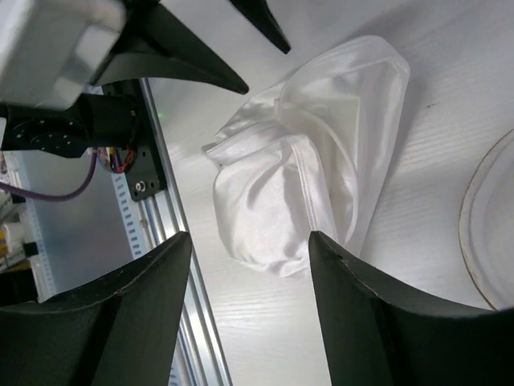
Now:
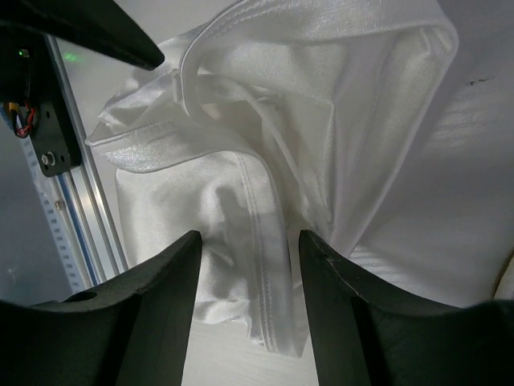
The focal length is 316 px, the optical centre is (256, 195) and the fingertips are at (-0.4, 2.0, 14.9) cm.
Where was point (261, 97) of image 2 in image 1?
[317, 115]
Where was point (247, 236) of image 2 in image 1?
[302, 201]
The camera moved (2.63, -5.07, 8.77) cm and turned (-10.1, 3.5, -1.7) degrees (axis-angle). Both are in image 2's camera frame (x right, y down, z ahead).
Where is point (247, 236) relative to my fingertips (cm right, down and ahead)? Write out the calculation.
Same point in image 1: (302, 201)
Lens distortion: small
Without the rotation = (302, 201) rotated by (10.1, -3.5, 1.7) degrees = (283, 146)
Parallax in y = 146 - 236 = -90 px
Pixels from centre = 146 - 195 = -49 px
Depth = (focal length · move down - pixels from centre · move ahead) / parallax = (316 · (-5.07) - (-49) · 8.77) / (-90) = (-1602.12 - (-429.73)) / (-90) = -1172.39 / (-90) = 13.0 cm
Right of the camera = (x - centre x) · depth / focal length = (247 - 256) · 13.0 / 316 = -0.4 cm
Down from the camera = (y - centre y) · depth / focal length = (236 - 195) · 13.0 / 316 = 1.7 cm
Offset = (right, down, depth) - fingertips = (-0.4, 1.7, 13.0) - (-0.4, 2.0, 14.9) = (0.0, -0.3, -1.9) cm
Between the fingers? maybe
